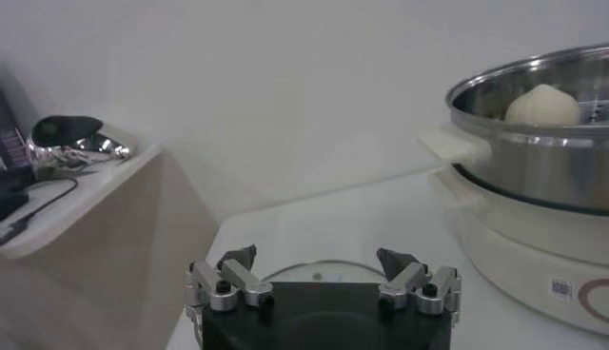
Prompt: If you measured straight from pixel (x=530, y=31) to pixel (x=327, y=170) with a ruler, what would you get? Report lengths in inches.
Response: Roughly 17.5 in.

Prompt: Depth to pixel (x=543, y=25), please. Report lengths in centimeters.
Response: Roughly 54.1 cm.

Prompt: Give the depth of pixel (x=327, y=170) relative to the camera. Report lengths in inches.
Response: Roughly 26.7 in.

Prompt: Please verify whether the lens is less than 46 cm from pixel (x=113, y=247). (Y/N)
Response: N.

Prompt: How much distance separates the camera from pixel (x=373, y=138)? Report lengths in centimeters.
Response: Roughly 64.4 cm.

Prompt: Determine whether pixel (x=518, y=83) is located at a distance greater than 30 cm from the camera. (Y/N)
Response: Y.

